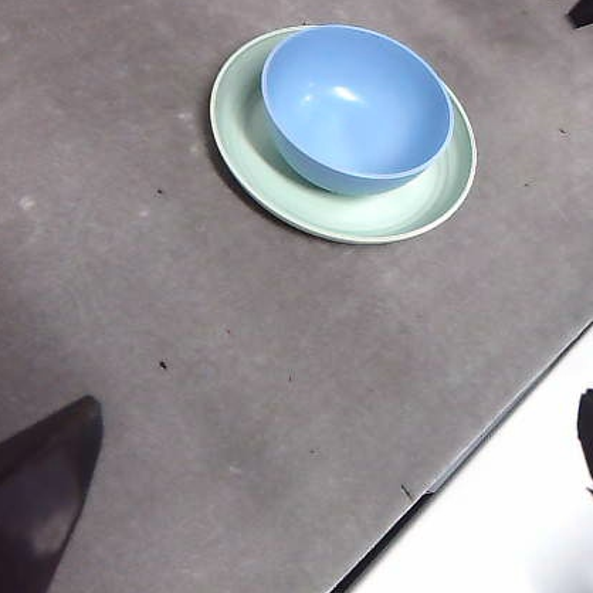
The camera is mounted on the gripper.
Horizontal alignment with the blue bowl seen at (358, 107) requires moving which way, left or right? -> right
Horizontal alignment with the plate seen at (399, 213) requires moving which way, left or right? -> right
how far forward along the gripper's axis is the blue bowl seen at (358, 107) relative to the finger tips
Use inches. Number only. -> 16.2
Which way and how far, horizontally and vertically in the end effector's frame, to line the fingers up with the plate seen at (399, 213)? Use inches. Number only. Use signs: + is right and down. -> (1.6, 2.6)
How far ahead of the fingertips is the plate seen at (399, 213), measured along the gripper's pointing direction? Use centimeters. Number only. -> 34.9
